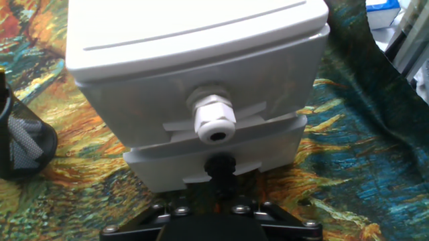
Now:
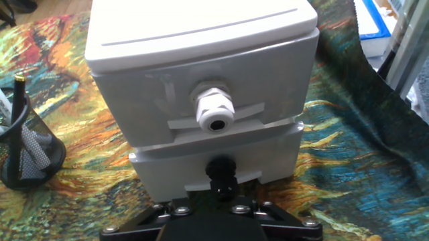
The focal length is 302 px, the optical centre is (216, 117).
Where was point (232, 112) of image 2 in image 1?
[234, 121]
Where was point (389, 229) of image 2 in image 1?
[388, 217]
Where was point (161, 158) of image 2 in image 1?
[157, 158]
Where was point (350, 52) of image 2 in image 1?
[356, 28]
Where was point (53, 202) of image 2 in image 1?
[49, 193]
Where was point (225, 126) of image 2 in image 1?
[226, 136]
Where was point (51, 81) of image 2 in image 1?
[34, 58]
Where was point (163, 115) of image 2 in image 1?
[158, 119]
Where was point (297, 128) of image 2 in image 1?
[301, 122]
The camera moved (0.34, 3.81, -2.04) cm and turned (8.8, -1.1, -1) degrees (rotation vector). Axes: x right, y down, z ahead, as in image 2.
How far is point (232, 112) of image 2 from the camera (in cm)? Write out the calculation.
Match in image 1: (234, 121)
Lens distortion: small
Without the rotation = (234, 121) rotated by (-8.8, 1.1, 1) degrees = (240, 168)
Disparity in y = 168 - 112 = 56 px
Pixels from centre = 168 - 117 = 51 px
Depth = (focal length × move down - pixels from centre × move ahead) / disparity = (302 × 3.81 - 51 × (-2.04)) / 56 = (1150.62 - (-104.04)) / 56 = 1254.66 / 56 = 22.4 cm
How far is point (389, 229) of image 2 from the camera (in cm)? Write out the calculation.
Match in image 1: (388, 217)
Lens distortion: small
Without the rotation = (388, 217) rotated by (-8.8, 1.1, 1) degrees = (405, 277)
Disparity in y = 277 - 229 = 48 px
Pixels from centre = 277 - 117 = 160 px
Depth = (focal length × move down - pixels from centre × move ahead) / disparity = (302 × 3.81 - 160 × (-2.04)) / 48 = (1150.62 - (-326.4)) / 48 = 1477.02 / 48 = 30.8 cm
